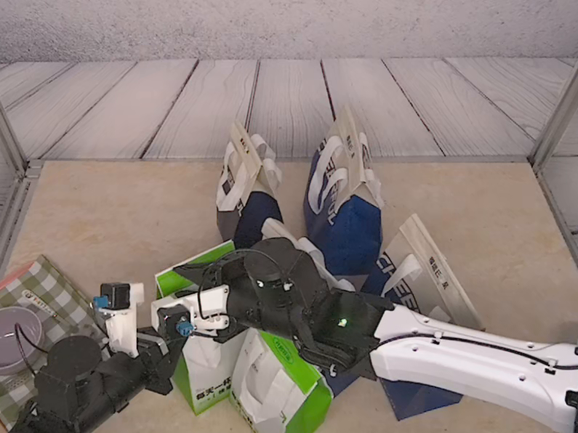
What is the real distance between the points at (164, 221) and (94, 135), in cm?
26.6
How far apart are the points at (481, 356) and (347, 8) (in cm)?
70.9
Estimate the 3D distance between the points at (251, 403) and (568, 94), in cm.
89.6
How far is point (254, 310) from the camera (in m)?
0.629
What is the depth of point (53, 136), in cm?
122.0
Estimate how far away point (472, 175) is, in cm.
121.1
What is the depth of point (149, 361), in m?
0.662
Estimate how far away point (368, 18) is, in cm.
101.5
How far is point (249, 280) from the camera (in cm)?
57.2
